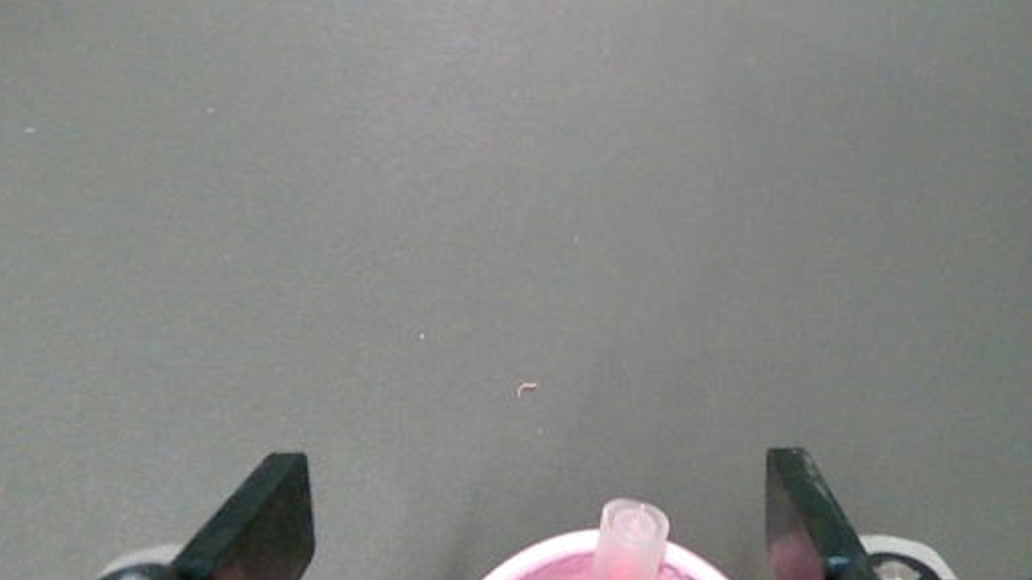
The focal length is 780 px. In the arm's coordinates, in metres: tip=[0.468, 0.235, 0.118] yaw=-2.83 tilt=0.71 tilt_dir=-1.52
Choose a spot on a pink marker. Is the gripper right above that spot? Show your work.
Pink marker: pixel (627, 558)
Going straight down, the gripper lands at: (491, 578)
Gap right in the picture ~ 0.025 m
Gap up in the picture ~ -0.007 m (measured parallel to the ground, though from here the point appears above the landing spot)
Picture right, in the arm's axes = (cos(yaw), sin(yaw)) = (cos(-2.83), sin(-2.83)) = (-0.952, -0.307)
Picture up, in the arm's axes = (-sin(yaw), cos(yaw)) = (0.307, -0.952)
Move = gap right * picture right + gap up * picture up = 0.025 * (-0.952, -0.307) + (-0.007) * (0.307, -0.952) = (-0.026, -0.001) m
Goal = tip + move = (0.468, 0.235) + (-0.026, -0.001) = (0.442, 0.234) m
Distance to move = sqrt((-0.026)**2 + (-0.001)**2) = 0.026 m
Lined up (within 0.02 m)? 0.026 >= 0.02, so no
